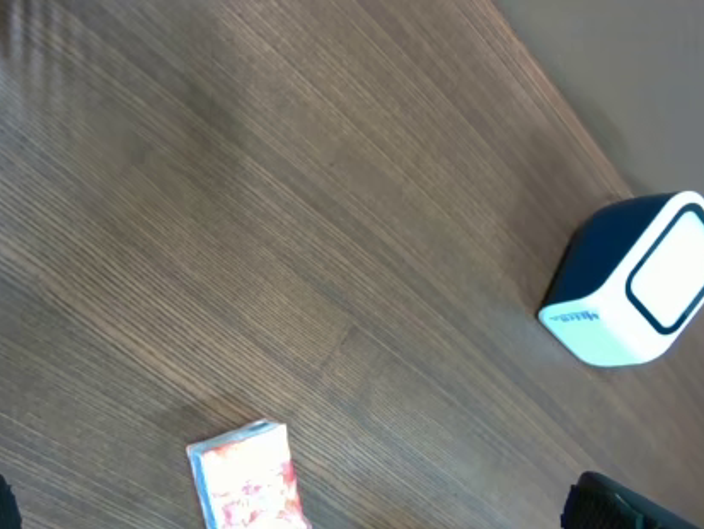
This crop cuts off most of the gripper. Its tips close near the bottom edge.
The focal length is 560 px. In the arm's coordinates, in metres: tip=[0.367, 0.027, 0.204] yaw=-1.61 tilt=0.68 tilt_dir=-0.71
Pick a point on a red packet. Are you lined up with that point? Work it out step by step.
Red packet: at (242, 463)
Where the gripper would land if it went straight down: (103, 393)
Gap right in the image: about 0.068 m
Gap up in the image: about -0.035 m
Image right, in the arm's axes = (cos(yaw), sin(yaw)) = (cos(-1.61), sin(-1.61)) = (-0.039, -0.999)
Image up, in the arm's axes = (-sin(yaw), cos(yaw)) = (0.999, -0.039)
Move = gap right * image right + gap up * image up = 0.068 * (-0.039, -0.999) + (-0.035) * (0.999, -0.039) = (-0.038, -0.067) m
Target = tip + move = (0.367, 0.027) + (-0.038, -0.067) = (0.329, -0.040) m
Distance to move = sqrt((-0.038)^2 + (-0.067)^2) = 0.077 m
Lined up (within 0.02 m)? 0.077 >= 0.02, so no
